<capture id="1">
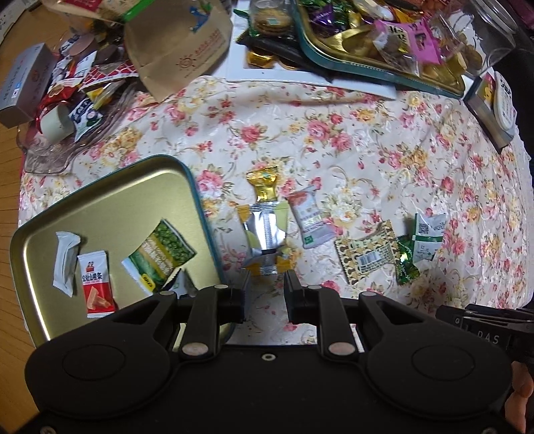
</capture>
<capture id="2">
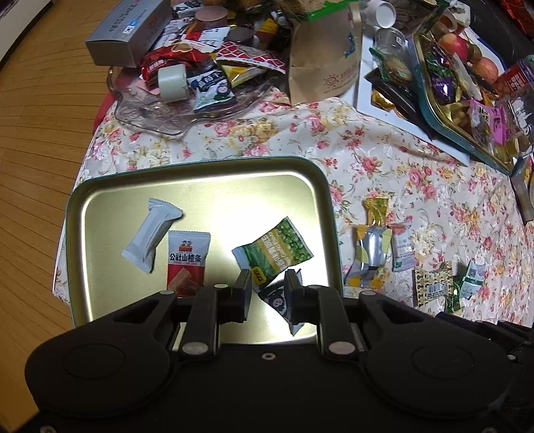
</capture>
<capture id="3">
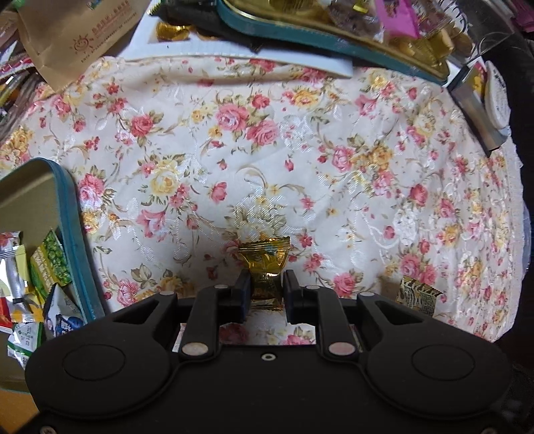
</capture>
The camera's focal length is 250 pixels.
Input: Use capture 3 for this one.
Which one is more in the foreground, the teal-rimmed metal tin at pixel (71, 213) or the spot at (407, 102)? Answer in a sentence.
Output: Depth-wise, of the teal-rimmed metal tin at pixel (71, 213) and the spot at (407, 102), the nearer is the teal-rimmed metal tin at pixel (71, 213).
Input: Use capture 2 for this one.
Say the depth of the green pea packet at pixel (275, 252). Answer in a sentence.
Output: The camera's distance to the green pea packet at pixel (275, 252) comes out to 9.9 inches.
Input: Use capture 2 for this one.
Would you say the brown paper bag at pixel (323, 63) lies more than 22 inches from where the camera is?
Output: No.
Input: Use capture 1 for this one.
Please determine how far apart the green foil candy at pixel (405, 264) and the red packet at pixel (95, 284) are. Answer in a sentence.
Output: Taking depth into account, the green foil candy at pixel (405, 264) and the red packet at pixel (95, 284) are 13.8 inches apart.
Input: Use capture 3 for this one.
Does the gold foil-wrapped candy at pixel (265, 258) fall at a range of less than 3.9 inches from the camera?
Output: No.
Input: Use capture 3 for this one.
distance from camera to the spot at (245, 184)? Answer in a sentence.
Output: From the lens, the spot at (245, 184) is about 7.7 inches away.
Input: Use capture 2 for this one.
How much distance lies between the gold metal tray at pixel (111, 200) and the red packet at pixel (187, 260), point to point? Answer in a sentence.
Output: The gold metal tray at pixel (111, 200) and the red packet at pixel (187, 260) are 4.8 inches apart.
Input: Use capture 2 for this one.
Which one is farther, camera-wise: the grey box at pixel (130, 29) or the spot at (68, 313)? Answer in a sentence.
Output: Comparing how far the grey box at pixel (130, 29) and the spot at (68, 313) are from the camera, the farther is the spot at (68, 313).
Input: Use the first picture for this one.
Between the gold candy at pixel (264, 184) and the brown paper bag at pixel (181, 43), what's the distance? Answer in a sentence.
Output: The actual distance between the gold candy at pixel (264, 184) and the brown paper bag at pixel (181, 43) is close to 7.4 inches.
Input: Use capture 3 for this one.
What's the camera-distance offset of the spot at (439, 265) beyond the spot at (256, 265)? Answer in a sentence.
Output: The front-to-back separation from the spot at (256, 265) back to the spot at (439, 265) is 2.8 inches.
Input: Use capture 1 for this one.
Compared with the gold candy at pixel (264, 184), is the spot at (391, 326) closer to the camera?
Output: Yes.
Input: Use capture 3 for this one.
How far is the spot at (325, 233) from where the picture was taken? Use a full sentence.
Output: The camera's distance to the spot at (325, 233) comes out to 8.0 inches.
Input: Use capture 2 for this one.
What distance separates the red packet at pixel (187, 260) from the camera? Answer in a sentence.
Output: From where the picture was taken, the red packet at pixel (187, 260) is about 9.5 inches away.
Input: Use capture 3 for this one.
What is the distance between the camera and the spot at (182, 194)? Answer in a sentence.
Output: Looking through the camera, the spot at (182, 194) is about 7.3 inches away.
